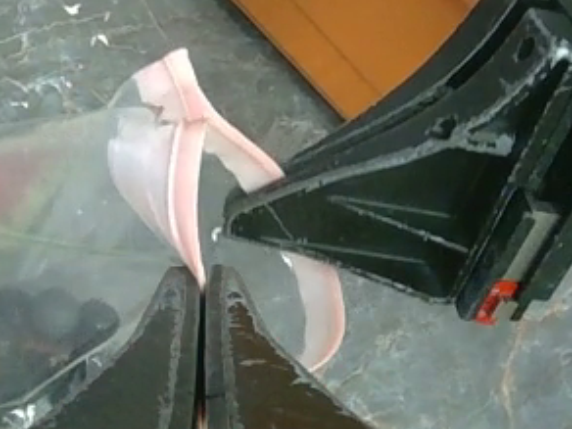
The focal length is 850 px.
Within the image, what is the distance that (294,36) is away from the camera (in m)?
0.54

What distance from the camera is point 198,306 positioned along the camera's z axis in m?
0.13

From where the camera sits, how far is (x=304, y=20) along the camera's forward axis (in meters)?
0.52

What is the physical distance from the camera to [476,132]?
9.89 inches

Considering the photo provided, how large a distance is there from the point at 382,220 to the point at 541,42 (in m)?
0.07

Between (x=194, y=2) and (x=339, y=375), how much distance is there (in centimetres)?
25.6

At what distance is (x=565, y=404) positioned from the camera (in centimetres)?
63.2

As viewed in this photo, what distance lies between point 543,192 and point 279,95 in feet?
1.08

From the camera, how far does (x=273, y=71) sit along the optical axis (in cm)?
57.4

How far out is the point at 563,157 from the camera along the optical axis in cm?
25.4

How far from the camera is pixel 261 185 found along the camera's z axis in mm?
280

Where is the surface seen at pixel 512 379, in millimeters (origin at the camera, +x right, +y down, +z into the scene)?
(156, 114, 609)

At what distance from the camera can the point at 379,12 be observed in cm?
48.7

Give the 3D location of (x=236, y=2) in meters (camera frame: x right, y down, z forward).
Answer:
(-0.034, -0.139, 0.550)

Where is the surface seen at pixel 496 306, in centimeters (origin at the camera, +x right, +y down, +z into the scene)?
(6.6, 2.9, 27.6)

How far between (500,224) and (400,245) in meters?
0.04

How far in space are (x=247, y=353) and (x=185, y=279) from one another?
36mm
